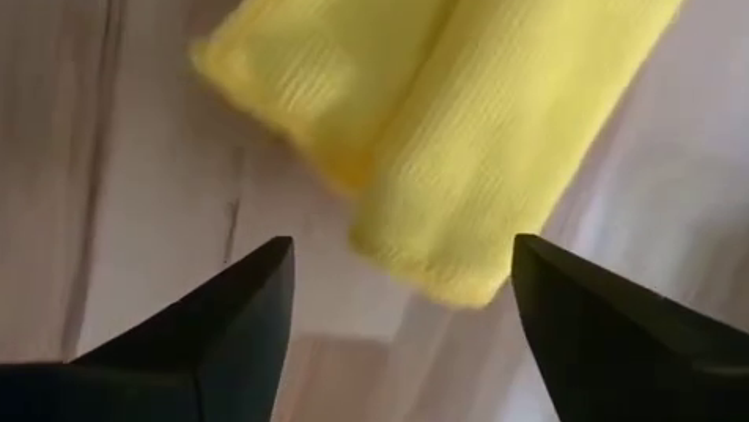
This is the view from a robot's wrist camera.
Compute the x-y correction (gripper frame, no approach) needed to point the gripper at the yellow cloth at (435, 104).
right 0.6 cm, then up 3.0 cm
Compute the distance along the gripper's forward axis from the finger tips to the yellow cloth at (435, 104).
1.5 cm
